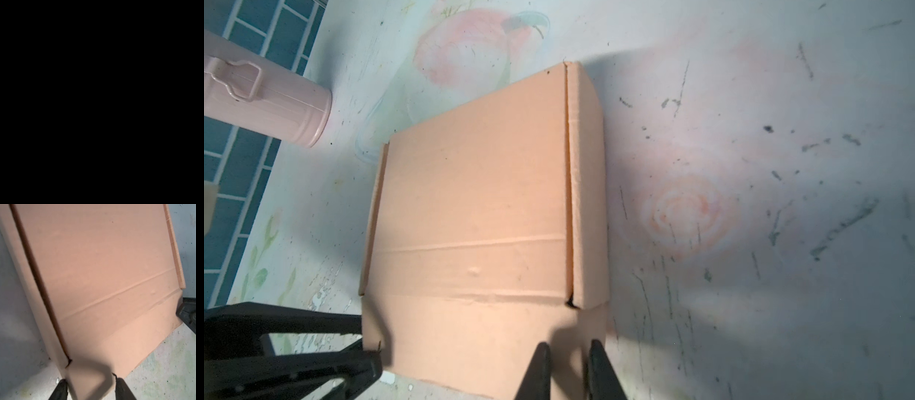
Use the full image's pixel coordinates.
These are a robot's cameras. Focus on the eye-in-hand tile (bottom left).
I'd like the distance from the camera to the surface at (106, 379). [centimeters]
Roughly 9.1 cm.
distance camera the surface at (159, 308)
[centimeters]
Roughly 13.5 cm.
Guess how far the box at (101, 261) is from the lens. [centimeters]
Roughly 9.4 cm.
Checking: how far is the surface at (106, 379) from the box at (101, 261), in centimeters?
Roughly 7.7 cm.
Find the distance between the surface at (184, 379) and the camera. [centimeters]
Roughly 23.3 cm.
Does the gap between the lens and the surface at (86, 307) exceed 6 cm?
Yes.
